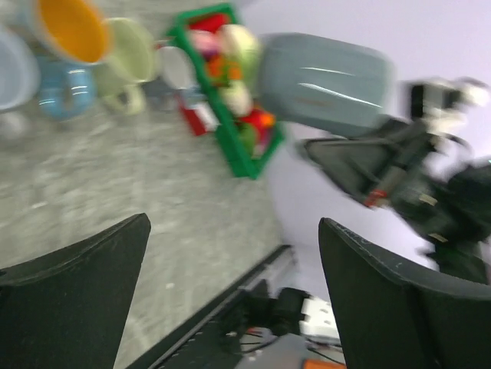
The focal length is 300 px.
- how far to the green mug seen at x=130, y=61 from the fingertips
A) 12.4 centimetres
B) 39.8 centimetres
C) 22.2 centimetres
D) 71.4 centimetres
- B) 39.8 centimetres
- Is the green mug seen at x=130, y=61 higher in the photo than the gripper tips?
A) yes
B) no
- A) yes
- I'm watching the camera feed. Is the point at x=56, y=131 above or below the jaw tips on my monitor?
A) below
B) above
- B) above
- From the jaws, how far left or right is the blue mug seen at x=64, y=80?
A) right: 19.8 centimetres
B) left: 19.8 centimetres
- B) left: 19.8 centimetres
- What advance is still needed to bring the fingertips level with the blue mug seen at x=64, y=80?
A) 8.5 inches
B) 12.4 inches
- A) 8.5 inches
